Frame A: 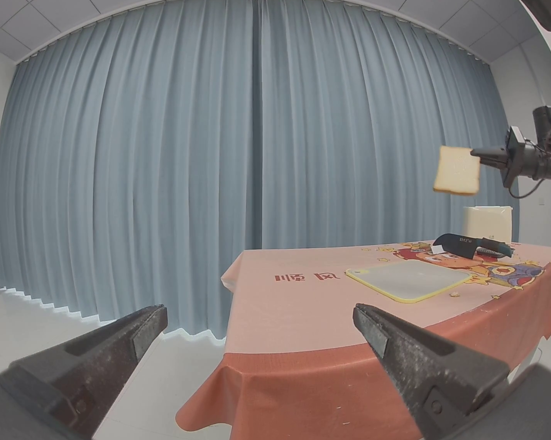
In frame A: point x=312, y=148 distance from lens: 1275 millimeters.
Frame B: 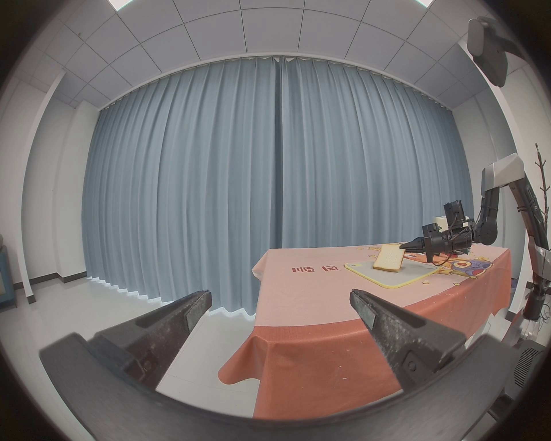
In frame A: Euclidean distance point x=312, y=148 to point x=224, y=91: 695 millimeters.
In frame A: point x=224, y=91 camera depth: 1155 millimeters.
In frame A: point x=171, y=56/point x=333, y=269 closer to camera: Point x=333, y=269.
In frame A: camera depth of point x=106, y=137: 1074 millimeters.
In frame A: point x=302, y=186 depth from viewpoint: 1256 millimeters.
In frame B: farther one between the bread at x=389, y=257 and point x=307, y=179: Point x=307, y=179.
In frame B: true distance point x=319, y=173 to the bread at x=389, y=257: 1040 millimeters.
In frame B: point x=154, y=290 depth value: 1241 millimeters.
